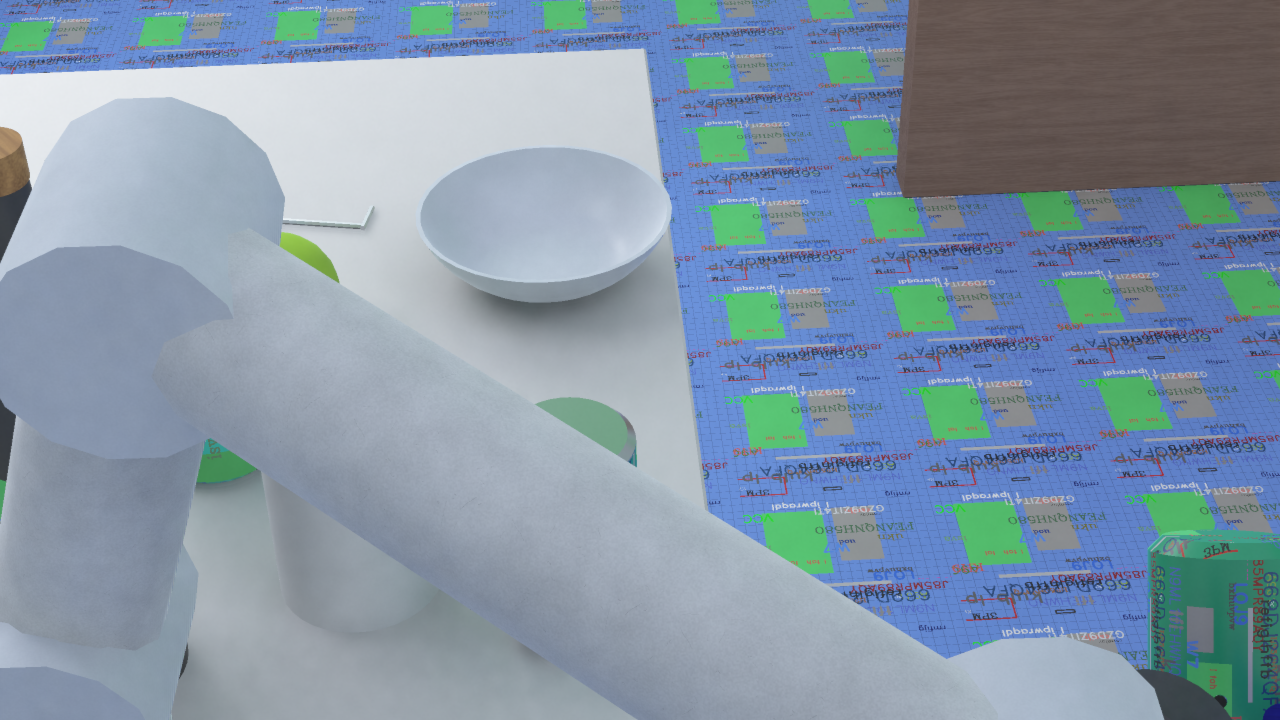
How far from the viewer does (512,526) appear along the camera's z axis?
1.941 feet

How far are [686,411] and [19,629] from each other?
49.4 centimetres

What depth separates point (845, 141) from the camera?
10.080 ft

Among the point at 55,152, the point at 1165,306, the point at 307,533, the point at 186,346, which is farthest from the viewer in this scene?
the point at 1165,306

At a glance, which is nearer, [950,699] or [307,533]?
[950,699]

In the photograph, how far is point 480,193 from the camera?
1.294m

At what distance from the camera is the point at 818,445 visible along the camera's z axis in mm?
2469

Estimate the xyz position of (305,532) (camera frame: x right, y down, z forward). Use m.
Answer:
(-0.165, 0.085, 0.965)

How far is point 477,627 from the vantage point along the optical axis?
1.003m

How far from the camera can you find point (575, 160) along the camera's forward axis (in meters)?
1.304

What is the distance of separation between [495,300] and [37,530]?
56.1 centimetres

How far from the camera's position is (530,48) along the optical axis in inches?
131.35

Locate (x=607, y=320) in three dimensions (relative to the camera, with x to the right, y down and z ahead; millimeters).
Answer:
(-20, -25, 1218)

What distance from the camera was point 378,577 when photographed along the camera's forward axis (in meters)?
0.982

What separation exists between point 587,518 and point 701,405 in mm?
1951

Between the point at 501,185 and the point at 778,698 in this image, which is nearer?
the point at 778,698

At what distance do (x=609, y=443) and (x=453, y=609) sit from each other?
14.9cm
